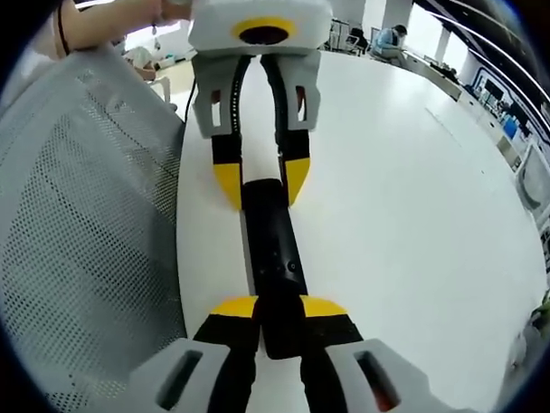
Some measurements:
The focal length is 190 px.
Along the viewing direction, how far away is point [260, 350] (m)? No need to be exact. 0.11 m
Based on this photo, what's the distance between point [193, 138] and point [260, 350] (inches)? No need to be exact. 10 in
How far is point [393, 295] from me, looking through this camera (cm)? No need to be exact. 13 cm
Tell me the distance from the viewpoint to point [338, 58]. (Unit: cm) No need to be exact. 51 cm
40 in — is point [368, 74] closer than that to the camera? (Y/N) Y
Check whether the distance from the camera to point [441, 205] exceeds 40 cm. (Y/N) N
